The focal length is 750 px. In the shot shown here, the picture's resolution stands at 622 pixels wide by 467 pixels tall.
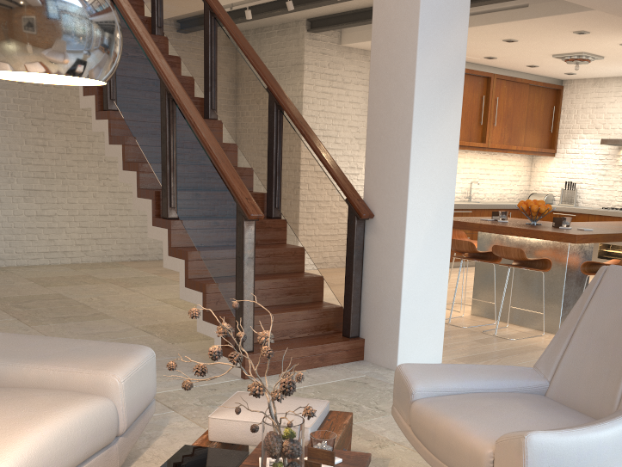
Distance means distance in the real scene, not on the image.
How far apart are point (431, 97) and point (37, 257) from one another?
20.1 feet

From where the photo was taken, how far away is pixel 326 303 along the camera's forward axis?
18.4 feet

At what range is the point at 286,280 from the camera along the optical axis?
17.9 feet

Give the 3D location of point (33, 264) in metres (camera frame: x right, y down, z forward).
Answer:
(-3.35, 0.40, 9.37)

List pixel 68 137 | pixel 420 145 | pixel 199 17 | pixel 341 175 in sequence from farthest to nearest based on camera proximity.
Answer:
pixel 68 137
pixel 199 17
pixel 341 175
pixel 420 145

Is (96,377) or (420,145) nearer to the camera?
(96,377)

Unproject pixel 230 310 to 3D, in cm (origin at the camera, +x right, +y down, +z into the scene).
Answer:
(-55, 53, 517)

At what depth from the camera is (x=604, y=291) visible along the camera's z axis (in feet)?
10.3

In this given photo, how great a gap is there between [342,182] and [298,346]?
1.19 meters

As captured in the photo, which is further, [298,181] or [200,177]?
[298,181]

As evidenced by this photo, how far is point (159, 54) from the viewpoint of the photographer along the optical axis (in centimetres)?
561

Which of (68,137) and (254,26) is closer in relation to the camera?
(68,137)

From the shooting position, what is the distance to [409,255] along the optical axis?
5.01m

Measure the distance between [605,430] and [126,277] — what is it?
22.9ft

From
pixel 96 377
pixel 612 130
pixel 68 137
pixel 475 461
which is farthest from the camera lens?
pixel 612 130

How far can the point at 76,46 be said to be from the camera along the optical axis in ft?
5.01

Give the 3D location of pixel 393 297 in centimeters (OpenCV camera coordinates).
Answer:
(56, 43, 506)

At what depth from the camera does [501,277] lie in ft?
22.7

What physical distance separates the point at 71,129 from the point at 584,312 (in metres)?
7.71

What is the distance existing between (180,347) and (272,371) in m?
0.99

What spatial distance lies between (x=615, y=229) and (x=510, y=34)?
9.16ft

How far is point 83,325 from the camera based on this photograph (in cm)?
614

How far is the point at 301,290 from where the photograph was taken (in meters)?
5.55
